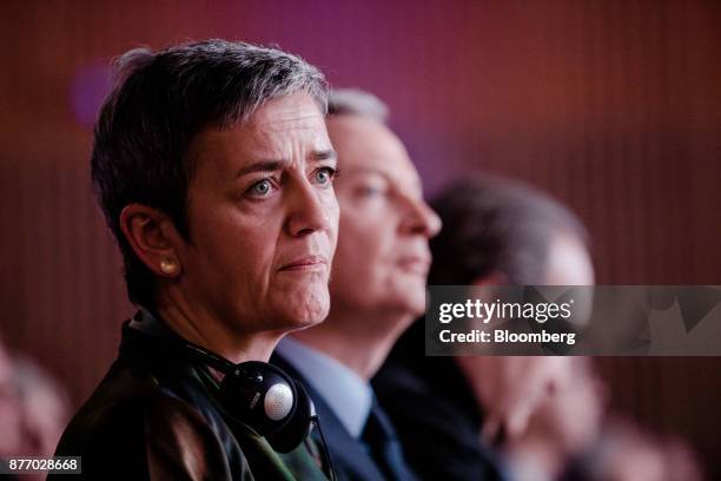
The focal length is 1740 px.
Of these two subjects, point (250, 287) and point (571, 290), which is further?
point (571, 290)

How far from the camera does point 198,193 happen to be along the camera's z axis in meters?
2.85

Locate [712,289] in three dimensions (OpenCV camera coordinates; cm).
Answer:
(88, 12, 433)

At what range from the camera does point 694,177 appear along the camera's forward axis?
14.3ft

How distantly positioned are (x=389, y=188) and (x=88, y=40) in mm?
823

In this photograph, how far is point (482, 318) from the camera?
422 cm

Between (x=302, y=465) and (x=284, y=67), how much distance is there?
68 cm

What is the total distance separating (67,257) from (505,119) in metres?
1.11

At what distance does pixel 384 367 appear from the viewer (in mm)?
4172

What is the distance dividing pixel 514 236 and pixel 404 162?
373 millimetres

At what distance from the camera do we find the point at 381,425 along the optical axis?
4.08m

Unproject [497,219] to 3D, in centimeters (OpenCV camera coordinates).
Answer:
(34, -5, 431)

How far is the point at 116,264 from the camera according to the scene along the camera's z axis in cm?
414

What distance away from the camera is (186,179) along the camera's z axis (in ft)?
9.23

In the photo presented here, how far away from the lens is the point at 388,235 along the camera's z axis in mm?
4090

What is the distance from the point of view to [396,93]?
421 centimetres

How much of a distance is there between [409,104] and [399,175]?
0.19 meters

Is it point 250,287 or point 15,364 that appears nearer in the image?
point 250,287

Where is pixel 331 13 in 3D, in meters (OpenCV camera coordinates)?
(-0.07, -0.56, 4.26)

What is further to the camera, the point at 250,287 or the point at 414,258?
the point at 414,258

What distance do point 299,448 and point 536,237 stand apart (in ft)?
4.74
